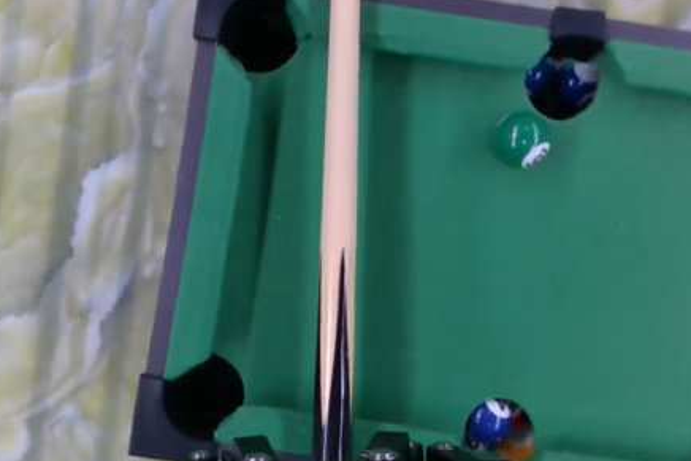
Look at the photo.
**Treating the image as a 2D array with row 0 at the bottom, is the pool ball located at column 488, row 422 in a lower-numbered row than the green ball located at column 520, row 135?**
yes

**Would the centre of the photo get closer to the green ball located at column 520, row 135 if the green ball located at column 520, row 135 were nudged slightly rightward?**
no

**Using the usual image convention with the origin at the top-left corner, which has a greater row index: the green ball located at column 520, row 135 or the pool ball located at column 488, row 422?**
the pool ball

